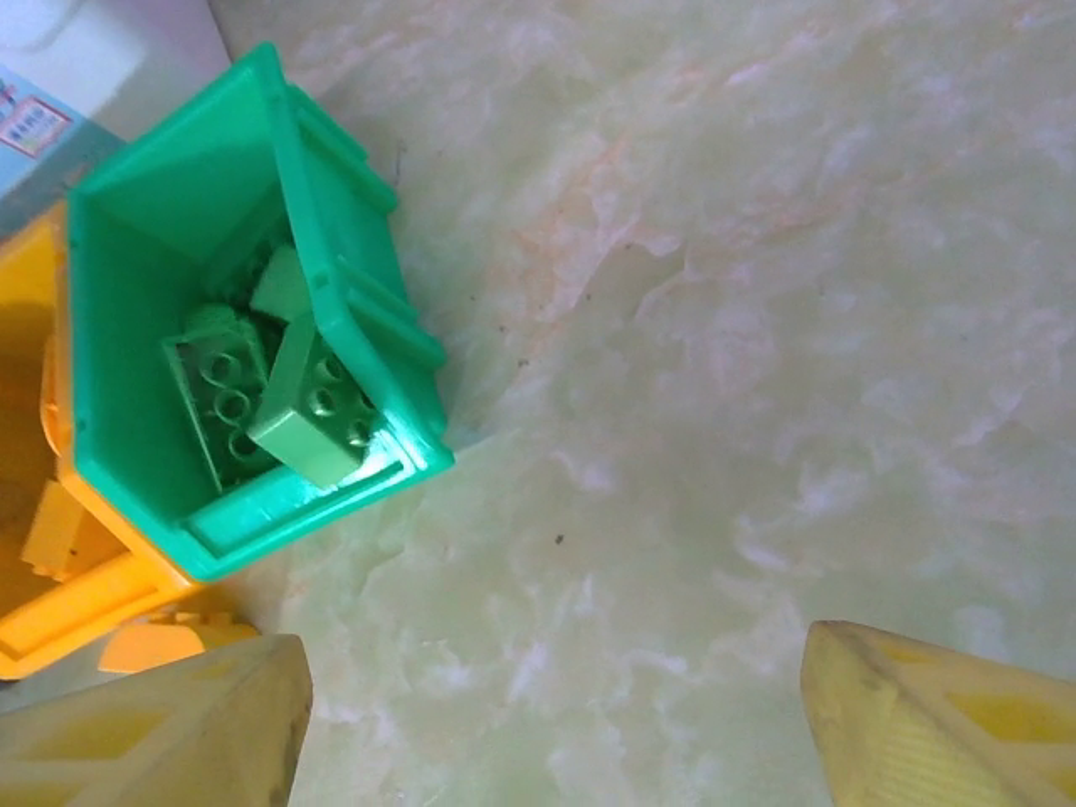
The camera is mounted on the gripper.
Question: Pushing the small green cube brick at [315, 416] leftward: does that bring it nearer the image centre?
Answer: No.

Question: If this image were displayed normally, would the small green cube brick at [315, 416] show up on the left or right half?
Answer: Left.

